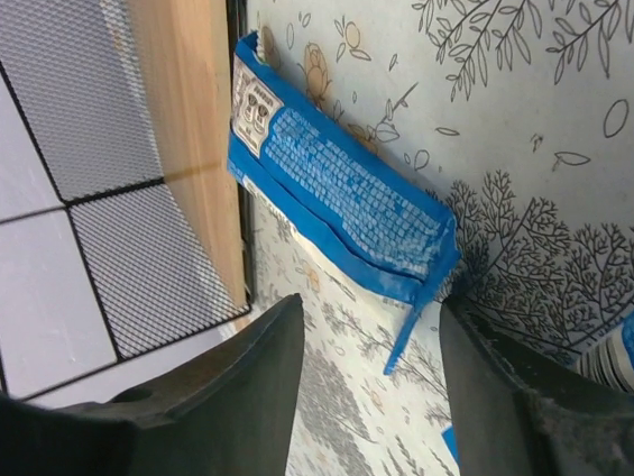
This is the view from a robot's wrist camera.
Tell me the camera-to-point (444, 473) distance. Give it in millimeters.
Approx. 189 mm

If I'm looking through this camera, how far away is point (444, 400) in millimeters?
Approx. 170 mm

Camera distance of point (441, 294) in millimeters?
Approx. 149 mm

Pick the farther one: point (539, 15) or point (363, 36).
Point (363, 36)

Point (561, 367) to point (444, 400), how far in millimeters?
Approx. 94 mm

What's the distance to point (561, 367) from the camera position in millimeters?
Approx. 82 mm

